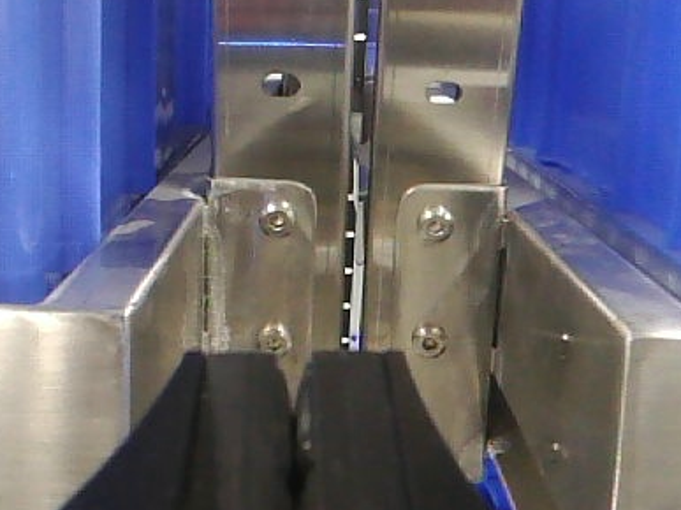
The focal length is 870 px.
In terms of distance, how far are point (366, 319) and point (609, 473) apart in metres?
0.130

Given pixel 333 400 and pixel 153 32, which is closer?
pixel 333 400

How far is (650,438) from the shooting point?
8.92 inches

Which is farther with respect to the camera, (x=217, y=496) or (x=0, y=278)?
(x=0, y=278)

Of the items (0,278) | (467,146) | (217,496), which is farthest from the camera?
(467,146)

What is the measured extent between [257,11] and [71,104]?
0.072 m

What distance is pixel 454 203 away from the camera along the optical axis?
0.327 m

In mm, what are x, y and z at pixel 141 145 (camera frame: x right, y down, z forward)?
(-76, -42, 328)

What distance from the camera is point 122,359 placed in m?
0.209

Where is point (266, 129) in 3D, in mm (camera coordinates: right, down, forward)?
(-27, -46, 312)

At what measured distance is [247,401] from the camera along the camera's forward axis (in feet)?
0.330

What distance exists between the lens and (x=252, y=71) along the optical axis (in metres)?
0.302

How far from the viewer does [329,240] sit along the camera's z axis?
1.080ft

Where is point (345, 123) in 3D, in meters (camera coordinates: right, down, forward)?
(0.002, -0.047, 0.312)

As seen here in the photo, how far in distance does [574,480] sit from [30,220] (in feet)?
0.561

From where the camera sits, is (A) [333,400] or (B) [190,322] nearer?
(A) [333,400]

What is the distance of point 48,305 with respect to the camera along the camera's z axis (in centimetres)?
20.7

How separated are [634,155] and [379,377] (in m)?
0.291

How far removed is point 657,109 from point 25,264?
0.240 m

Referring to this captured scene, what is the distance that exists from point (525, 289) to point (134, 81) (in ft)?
0.521

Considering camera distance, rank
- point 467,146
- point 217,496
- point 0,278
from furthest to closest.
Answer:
point 467,146 > point 0,278 > point 217,496

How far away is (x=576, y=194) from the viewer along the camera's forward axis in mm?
423

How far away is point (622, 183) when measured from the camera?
0.380 meters
